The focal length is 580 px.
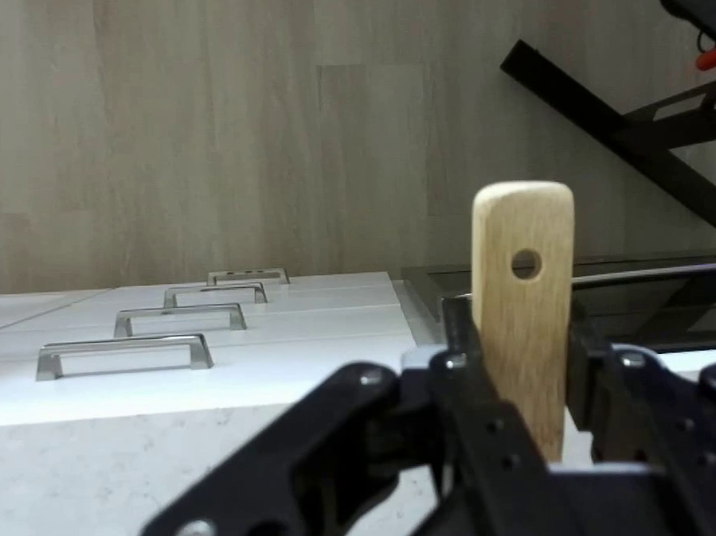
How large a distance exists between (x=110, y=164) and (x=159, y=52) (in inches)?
10.39

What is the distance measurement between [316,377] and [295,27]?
3.338 ft

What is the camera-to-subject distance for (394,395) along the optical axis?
4.74 inches

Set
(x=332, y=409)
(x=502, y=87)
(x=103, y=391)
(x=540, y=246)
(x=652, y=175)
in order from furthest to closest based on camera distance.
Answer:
(x=502, y=87) → (x=652, y=175) → (x=103, y=391) → (x=540, y=246) → (x=332, y=409)

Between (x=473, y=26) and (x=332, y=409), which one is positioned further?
(x=473, y=26)

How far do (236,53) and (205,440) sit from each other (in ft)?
3.583

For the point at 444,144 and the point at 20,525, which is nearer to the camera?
the point at 20,525

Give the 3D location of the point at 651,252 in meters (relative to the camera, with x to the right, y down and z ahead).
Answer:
(0.690, -0.037, 1.331)

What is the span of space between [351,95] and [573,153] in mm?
521

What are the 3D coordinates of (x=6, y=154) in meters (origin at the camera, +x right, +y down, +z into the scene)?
(-0.748, -0.243, 1.317)

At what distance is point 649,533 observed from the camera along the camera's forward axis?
8.0 cm

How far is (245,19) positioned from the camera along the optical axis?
4.231 ft

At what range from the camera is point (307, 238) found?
1.339m

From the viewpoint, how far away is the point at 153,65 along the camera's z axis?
1.302 meters

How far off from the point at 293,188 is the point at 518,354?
1.208 meters

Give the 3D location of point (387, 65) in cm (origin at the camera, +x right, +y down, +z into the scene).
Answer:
(6.7, -44.9, 129.7)

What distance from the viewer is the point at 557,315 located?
0.149 meters

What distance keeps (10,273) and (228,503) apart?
1454 millimetres

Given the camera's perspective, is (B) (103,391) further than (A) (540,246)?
Yes

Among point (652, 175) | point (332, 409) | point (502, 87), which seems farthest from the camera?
point (502, 87)

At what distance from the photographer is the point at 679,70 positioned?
1.285 metres

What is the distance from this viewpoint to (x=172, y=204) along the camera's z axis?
1332mm

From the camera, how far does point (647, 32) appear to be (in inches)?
50.28
